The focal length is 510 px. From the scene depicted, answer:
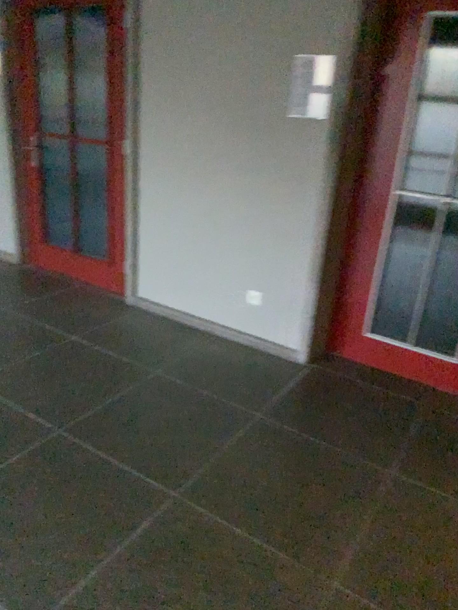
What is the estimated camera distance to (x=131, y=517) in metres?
1.87

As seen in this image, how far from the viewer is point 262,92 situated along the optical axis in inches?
111

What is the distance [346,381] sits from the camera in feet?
9.69

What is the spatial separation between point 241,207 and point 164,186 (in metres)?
0.61

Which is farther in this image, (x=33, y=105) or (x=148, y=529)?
(x=33, y=105)

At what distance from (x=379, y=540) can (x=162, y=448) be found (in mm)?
968

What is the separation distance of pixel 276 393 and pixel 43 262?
2.47m

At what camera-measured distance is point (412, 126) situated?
2680 millimetres

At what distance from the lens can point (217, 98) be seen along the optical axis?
2977 mm

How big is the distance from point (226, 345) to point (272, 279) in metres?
0.52

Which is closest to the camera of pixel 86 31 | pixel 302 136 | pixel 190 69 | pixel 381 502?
pixel 381 502

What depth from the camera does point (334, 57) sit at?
2.60m

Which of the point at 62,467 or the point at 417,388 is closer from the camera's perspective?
the point at 62,467

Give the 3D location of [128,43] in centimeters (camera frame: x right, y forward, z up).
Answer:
(-62, 316, 160)

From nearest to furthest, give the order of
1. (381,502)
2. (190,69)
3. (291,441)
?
1. (381,502)
2. (291,441)
3. (190,69)

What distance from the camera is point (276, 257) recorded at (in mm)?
3072

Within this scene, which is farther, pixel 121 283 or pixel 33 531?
pixel 121 283

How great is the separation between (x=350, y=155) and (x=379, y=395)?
1357 mm

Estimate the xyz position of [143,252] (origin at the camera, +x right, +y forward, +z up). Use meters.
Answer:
(-0.62, 3.69, 0.33)

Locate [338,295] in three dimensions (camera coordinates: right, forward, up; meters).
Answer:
(0.68, 3.10, 0.02)

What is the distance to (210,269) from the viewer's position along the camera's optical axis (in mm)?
3344

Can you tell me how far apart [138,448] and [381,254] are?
177cm

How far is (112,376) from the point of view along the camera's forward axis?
9.16 ft
